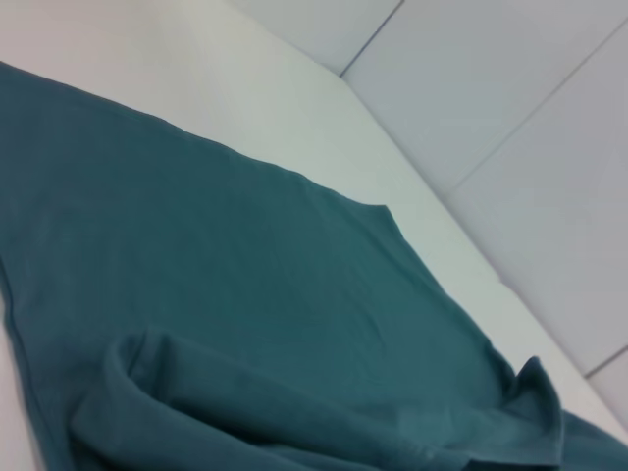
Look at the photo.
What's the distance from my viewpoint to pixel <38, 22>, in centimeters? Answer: 50.0
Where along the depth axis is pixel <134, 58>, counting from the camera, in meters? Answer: 0.585
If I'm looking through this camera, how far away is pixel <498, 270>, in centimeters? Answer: 101.2
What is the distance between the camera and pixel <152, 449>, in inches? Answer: 10.2
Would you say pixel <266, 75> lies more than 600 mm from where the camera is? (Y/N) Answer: Y.
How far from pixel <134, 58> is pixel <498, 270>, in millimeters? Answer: 689
